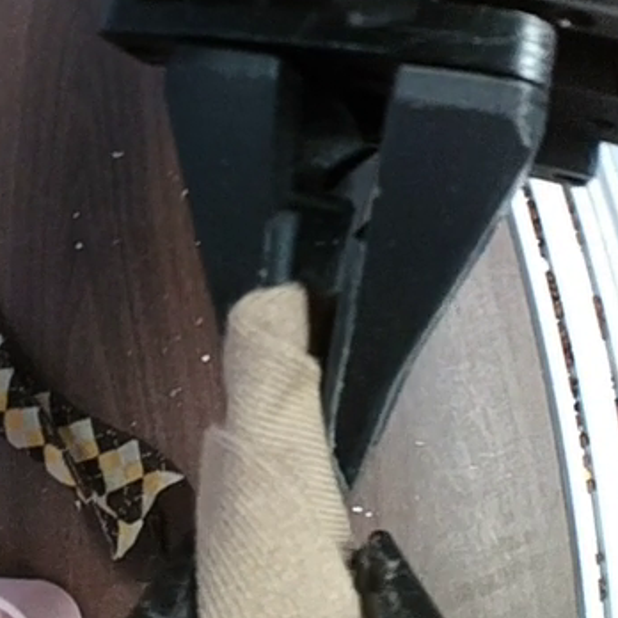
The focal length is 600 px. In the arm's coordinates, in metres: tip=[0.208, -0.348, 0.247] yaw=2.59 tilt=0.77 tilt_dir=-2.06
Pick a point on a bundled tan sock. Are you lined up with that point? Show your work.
Bundled tan sock: at (274, 579)
Spot straight below the gripper: (287, 558)
Gap right in the image ≈ 0.000 m
Gap up in the image ≈ 0.001 m
Image right, in the arm's axes = (cos(yaw), sin(yaw)) = (cos(2.59), sin(2.59)) = (-0.852, 0.524)
Image up, in the arm's axes = (-sin(yaw), cos(yaw)) = (-0.524, -0.852)
Move = gap right * image right + gap up * image up = 0.000 * (-0.852, 0.524) + 0.001 * (-0.524, -0.852) = (-0.001, -0.001) m
New position = tip + move = (0.208, -0.348) + (-0.001, -0.001) = (0.207, -0.349) m
Distance to move = sqrt((-0.001)^2 + (-0.001)^2) = 0.001 m
Lined up (within 0.02 m)? 0.001 < 0.02, so yes
